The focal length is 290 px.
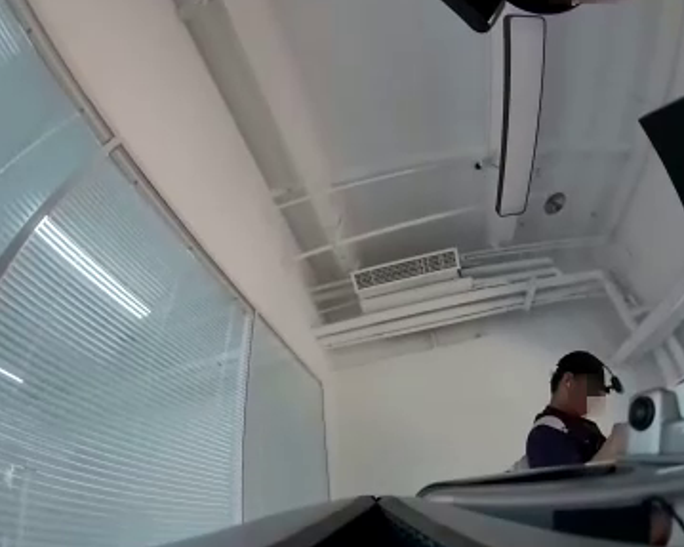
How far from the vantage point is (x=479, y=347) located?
242.6 centimetres

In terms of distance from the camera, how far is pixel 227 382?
1.113 meters

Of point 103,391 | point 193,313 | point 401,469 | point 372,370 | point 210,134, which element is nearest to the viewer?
point 103,391

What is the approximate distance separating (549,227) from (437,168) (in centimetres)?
118.8

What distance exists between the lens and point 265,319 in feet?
5.272

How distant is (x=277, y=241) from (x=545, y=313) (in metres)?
2.585

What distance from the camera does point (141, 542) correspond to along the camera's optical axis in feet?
1.500

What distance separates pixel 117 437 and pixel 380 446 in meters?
1.992

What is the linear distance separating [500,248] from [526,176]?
983 mm

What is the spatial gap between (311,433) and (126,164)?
5.981 ft

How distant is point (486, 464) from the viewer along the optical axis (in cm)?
173.8

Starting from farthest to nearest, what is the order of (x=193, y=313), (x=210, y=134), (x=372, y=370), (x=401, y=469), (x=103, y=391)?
(x=372, y=370) → (x=401, y=469) → (x=210, y=134) → (x=193, y=313) → (x=103, y=391)

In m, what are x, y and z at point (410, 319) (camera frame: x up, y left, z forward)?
(-0.386, -0.596, 2.431)

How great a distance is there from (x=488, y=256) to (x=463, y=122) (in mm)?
1173

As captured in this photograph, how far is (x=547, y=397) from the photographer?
1.941 m

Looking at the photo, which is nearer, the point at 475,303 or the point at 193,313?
the point at 193,313

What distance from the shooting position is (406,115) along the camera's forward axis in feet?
5.775

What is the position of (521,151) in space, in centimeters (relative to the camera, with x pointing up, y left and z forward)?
(71.6, -95.4, 141.9)

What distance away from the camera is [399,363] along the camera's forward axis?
8.292 ft

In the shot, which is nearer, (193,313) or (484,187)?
(193,313)

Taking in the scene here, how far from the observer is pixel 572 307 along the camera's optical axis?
7.982 feet

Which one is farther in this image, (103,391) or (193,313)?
(193,313)

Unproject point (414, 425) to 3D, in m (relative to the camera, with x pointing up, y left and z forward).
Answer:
(-1.241, -0.595, 2.086)
